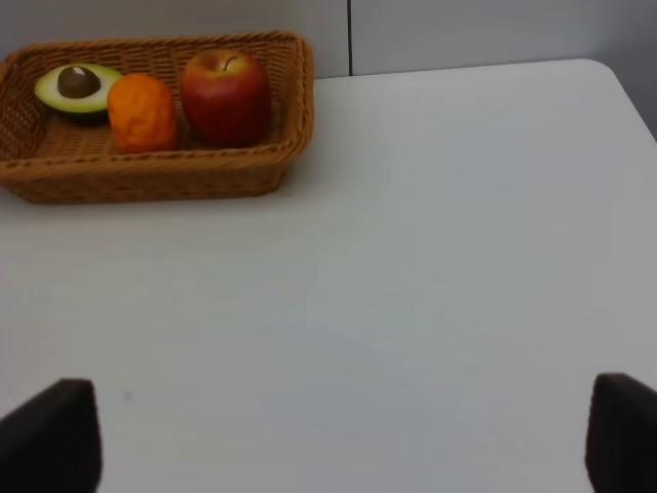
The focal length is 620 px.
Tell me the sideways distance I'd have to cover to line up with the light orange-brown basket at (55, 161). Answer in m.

I'd say 0.22 m to the left.

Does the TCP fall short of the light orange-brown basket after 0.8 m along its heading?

no

